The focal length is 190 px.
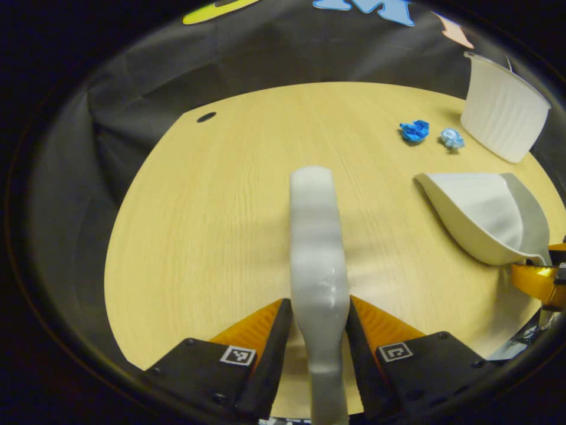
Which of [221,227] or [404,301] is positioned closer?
[404,301]

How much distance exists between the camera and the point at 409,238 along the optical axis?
160mm

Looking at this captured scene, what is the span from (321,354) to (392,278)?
0.338ft

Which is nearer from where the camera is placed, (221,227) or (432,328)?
(432,328)

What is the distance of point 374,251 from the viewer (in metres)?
0.162

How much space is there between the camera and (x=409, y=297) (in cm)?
12.8

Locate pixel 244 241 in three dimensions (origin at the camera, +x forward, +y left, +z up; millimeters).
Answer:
(193, 42, -34)

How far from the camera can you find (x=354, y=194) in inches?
7.95

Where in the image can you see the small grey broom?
(318, 248)

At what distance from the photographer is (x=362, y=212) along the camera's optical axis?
18.8 cm

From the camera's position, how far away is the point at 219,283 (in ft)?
0.565

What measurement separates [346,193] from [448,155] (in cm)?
21.9

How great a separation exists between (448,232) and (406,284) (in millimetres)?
90

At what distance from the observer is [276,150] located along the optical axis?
265 mm

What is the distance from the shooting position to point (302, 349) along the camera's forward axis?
0.395ft

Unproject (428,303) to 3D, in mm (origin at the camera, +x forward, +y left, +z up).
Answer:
(118, -135, -101)

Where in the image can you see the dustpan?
(486, 216)

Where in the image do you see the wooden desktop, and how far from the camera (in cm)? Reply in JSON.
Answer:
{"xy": [218, 206], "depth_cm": 22.7}

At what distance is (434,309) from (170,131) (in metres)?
0.682

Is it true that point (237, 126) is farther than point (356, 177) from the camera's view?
Yes
